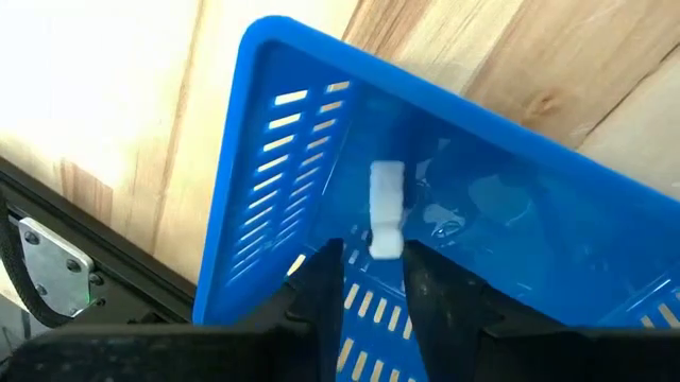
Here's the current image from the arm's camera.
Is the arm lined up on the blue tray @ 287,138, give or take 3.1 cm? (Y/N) N
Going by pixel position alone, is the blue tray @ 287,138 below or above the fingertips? above
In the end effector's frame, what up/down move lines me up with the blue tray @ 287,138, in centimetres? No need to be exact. 4 cm up
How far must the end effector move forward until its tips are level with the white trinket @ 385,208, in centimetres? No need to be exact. 2 cm
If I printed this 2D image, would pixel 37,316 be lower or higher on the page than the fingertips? lower
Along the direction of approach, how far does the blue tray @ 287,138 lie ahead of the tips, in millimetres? 7 mm
